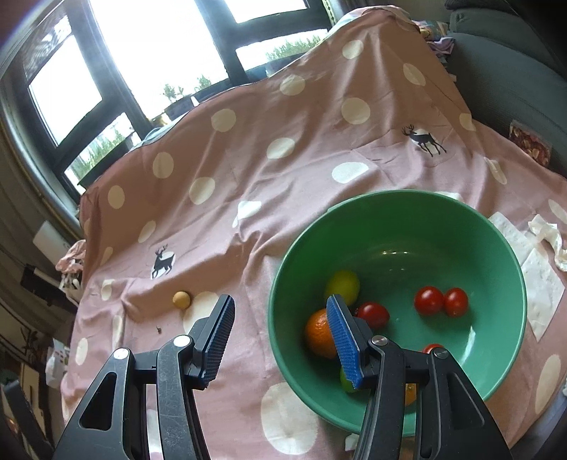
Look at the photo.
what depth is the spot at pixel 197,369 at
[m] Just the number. 0.063
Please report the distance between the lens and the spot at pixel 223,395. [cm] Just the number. 18.4
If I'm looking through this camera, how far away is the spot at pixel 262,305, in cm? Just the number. 22.2
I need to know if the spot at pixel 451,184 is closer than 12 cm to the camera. no
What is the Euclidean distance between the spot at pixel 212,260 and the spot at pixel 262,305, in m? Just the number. 0.109
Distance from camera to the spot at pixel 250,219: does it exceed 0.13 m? yes
